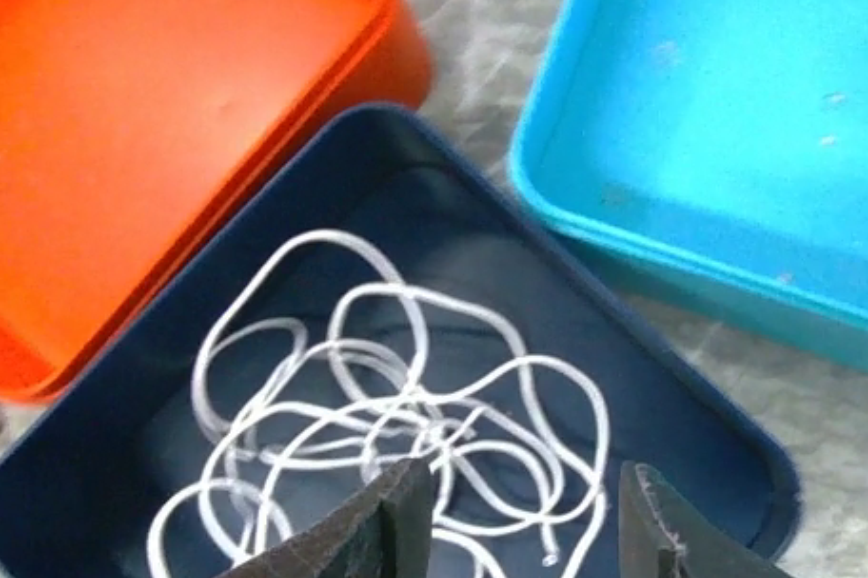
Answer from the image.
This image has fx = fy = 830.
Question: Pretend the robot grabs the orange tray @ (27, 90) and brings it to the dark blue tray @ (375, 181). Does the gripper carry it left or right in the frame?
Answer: right

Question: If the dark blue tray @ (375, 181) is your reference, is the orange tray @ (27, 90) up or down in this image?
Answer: up

